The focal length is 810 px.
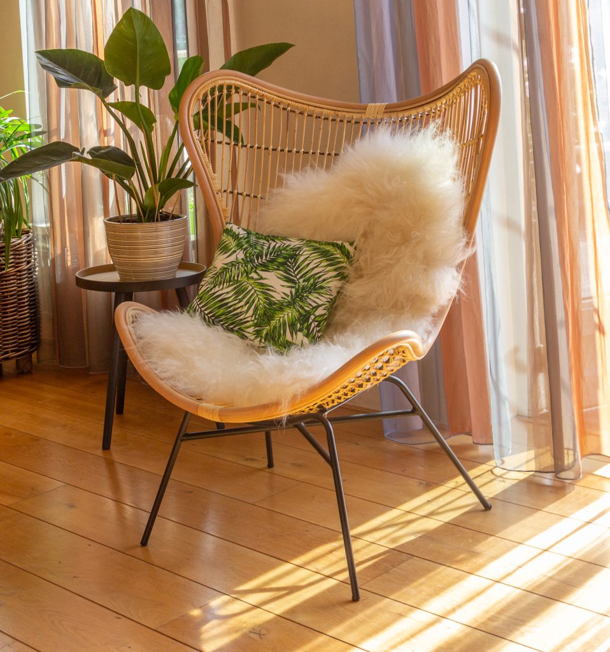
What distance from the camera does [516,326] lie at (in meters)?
2.09

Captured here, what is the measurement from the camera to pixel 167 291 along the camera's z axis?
9.73ft

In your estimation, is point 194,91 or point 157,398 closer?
point 194,91

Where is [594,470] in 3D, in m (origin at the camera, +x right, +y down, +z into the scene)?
(0.73, 0.36, 2.04)

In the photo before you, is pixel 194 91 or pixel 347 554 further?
pixel 194 91

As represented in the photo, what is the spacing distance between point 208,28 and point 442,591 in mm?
1941

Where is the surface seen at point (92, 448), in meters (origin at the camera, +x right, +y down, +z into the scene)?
(-0.62, 0.36, 2.36)

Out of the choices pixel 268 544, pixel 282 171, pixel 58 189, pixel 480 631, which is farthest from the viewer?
pixel 58 189

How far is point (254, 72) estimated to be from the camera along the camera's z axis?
2.34 m

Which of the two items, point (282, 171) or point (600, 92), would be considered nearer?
point (600, 92)

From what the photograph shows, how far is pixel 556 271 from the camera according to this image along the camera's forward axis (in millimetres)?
1923

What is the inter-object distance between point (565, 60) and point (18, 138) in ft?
6.45

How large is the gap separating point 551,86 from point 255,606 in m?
1.30

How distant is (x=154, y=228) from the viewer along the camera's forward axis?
2.36 m

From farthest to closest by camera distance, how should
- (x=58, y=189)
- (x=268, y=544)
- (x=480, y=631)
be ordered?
(x=58, y=189), (x=268, y=544), (x=480, y=631)

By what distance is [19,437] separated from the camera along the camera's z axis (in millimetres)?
2461

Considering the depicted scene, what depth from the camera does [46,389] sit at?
2.94 m

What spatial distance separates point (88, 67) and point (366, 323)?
3.83 ft

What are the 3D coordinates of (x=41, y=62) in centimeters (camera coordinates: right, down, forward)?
(-73, -73, 226)

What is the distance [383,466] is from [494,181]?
795 millimetres

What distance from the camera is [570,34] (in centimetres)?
182

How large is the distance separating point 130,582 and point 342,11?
5.69 ft

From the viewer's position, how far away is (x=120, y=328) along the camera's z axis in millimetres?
1705
